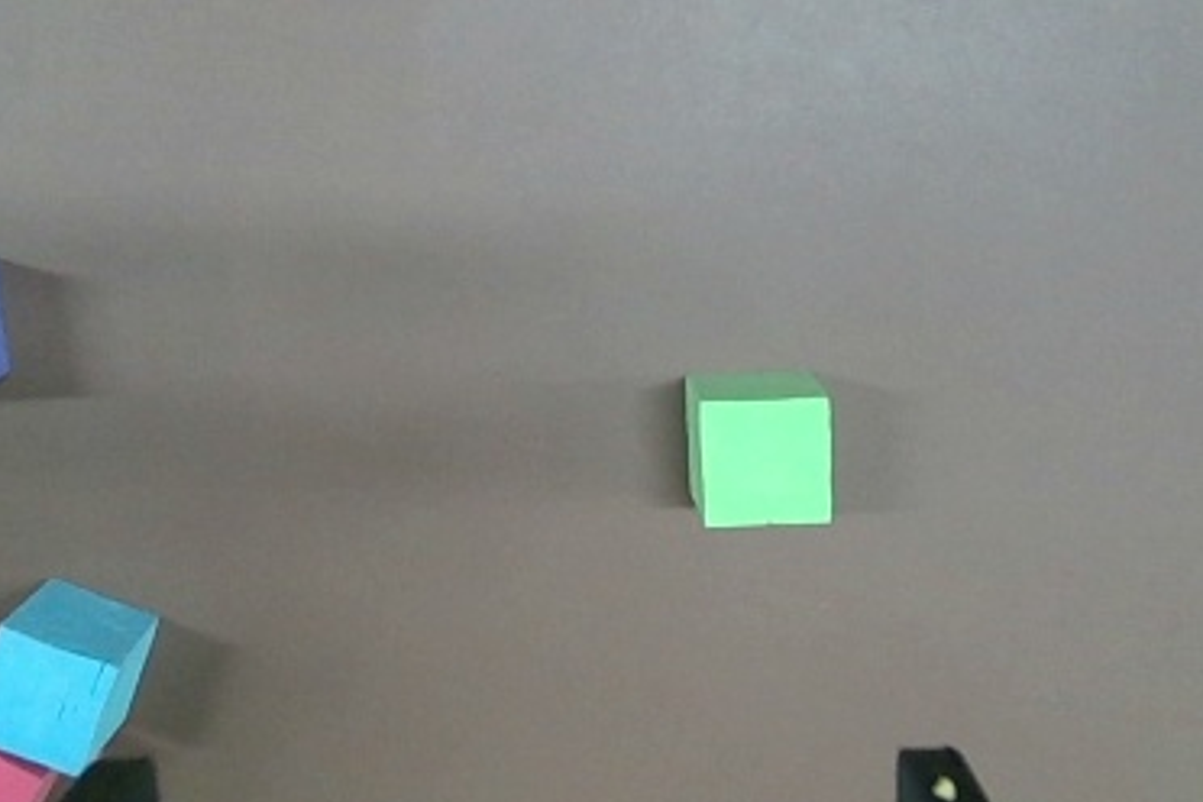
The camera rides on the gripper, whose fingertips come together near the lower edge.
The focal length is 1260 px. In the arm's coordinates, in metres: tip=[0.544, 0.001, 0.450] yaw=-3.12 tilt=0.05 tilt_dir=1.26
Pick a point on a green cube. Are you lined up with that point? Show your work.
Green cube: pixel (755, 422)
Where the gripper would land: (598, 285)
Error right in the image ~ 0.071 m
Error up in the image ~ -0.055 m
Image right, in the arm's axes = (cos(yaw), sin(yaw)) = (cos(-3.12), sin(-3.12)) = (-1.000, -0.022)
Image up, in the arm's axes = (-sin(yaw), cos(yaw)) = (0.022, -1.000)
Move = error right * image right + error up * image up = 0.071 * (-1.000, -0.022) + (-0.055) * (0.022, -1.000) = (-0.072, 0.053) m
New position = tip + move = (0.544, 0.001) + (-0.072, 0.053) = (0.472, 0.054) m
Length of the move = sqrt((-0.072)**2 + 0.053**2) = 0.089 m
Lined up (within 0.02 m)? 0.089 >= 0.02, so no
